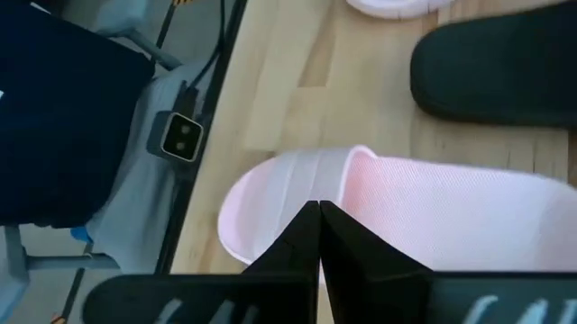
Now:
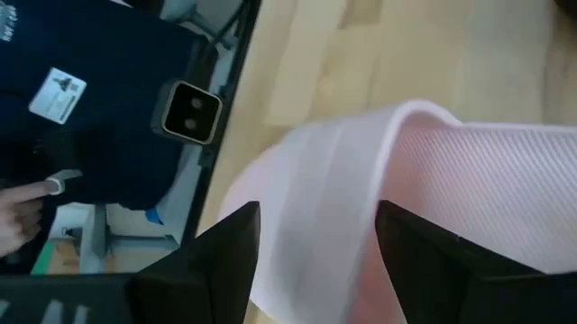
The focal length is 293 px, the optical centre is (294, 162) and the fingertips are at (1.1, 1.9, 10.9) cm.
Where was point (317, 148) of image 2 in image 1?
[304, 169]
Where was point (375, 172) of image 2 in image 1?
[340, 188]
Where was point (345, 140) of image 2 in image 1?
[322, 166]
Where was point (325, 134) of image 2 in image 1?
[307, 161]
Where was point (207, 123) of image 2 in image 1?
[192, 145]
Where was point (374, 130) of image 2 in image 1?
[338, 162]
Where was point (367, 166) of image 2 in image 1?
[336, 181]
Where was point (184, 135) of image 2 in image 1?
[176, 155]
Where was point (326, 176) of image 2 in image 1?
[310, 191]
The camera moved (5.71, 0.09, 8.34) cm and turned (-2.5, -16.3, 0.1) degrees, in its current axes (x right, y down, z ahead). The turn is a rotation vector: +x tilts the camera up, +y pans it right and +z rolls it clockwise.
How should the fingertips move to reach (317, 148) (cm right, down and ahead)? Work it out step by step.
Match in image 1: (304, 169)
Lens distortion: small
Corrected for the turn = (304, 169) rotated by (2.5, 16.3, -0.1) degrees = (391, 156)
Disparity in x = 391 - 317 = 74 px
Pixels from centre = 391 - 294 = 97 px
Depth = (focal length × move right - pixels from centre × move ahead) / disparity = (293 × 5.71 - 97 × 8.34) / 74 = (1673.03 - 808.98) / 74 = 864.05 / 74 = 11.7 cm
Right of the camera = (x - centre x) × depth / focal length = (317 - 294) × 11.7 / 293 = 0.9 cm
Down from the camera = (y - centre y) × depth / focal length = (148 - 162) × 11.7 / 293 = -0.6 cm
Offset = (right, down, depth) - fingertips = (0.9, -0.6, 11.7) - (1.1, 1.9, 10.9) = (-0.2, -2.5, 0.8) cm
Between the fingers? no
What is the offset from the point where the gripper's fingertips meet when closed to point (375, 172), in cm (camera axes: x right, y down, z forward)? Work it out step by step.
Match in image 1: (340, 188)
Lens distortion: small
Corrected for the turn = (340, 188) rotated by (2.5, 16.3, -0.1) degrees = (432, 177)
Disparity in x = 432 - 375 = 57 px
Pixels from centre = 432 - 294 = 138 px
Depth = (focal length × move right - pixels from centre × move ahead) / disparity = (293 × 5.71 - 138 × 8.34) / 57 = (1673.03 - 1150.92) / 57 = 522.11 / 57 = 9.2 cm
Right of the camera = (x - centre x) × depth / focal length = (375 - 294) × 9.2 / 293 = 2.5 cm
Down from the camera = (y - centre y) × depth / focal length = (172 - 162) × 9.2 / 293 = 0.3 cm
Offset = (right, down, depth) - fingertips = (2.5, 0.3, 9.2) - (1.1, 1.9, 10.9) = (1.4, -1.6, -1.7) cm
Between the fingers? no
